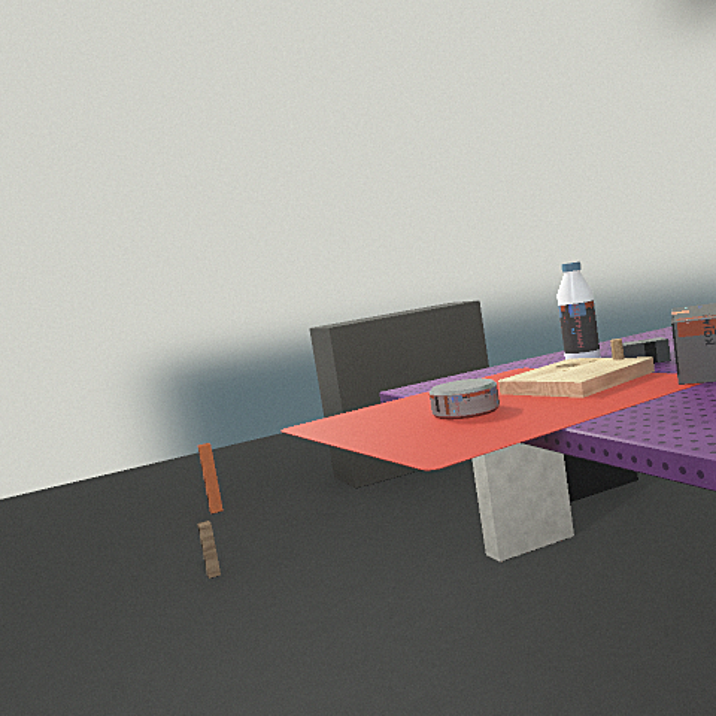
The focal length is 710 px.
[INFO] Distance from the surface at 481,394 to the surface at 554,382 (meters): 0.111
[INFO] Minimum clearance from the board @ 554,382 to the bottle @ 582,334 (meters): 0.085
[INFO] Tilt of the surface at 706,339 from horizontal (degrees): 90
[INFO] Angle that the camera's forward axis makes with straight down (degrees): 84
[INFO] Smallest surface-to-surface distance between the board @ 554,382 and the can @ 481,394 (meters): 0.055
